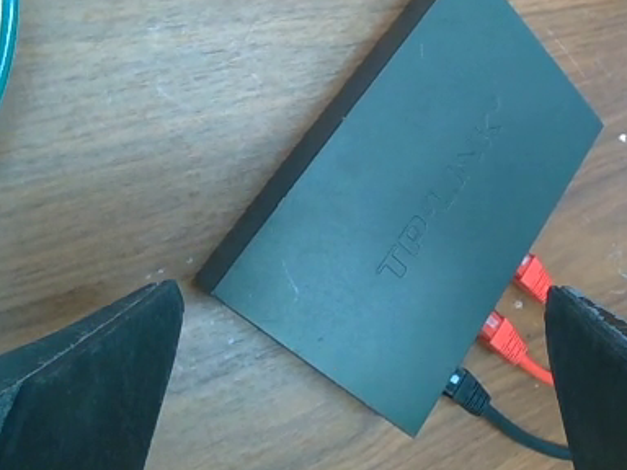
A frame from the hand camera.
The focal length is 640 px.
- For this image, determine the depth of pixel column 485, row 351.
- Maybe 11.2 in.
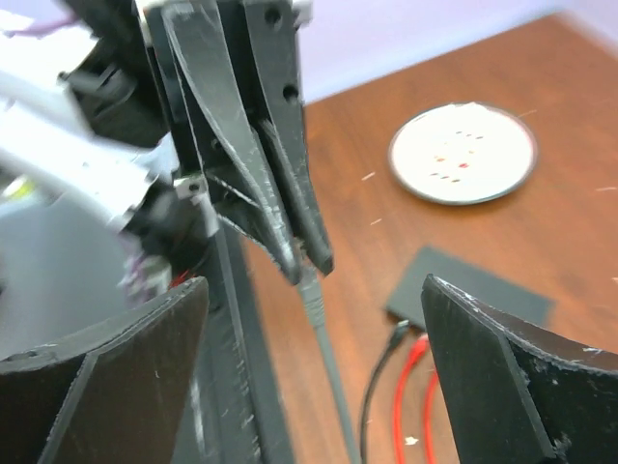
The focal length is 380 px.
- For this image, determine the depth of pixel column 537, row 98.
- Maybe 24.3 in.
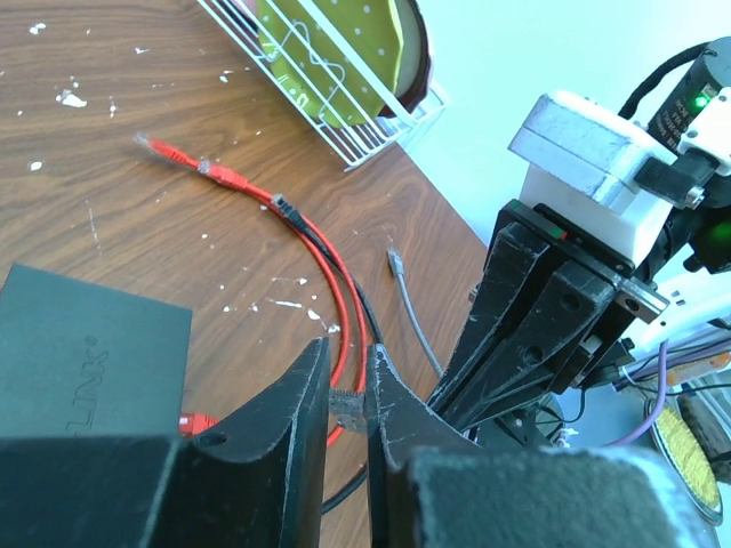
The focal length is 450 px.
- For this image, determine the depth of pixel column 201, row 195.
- Maybe 15.3 in.
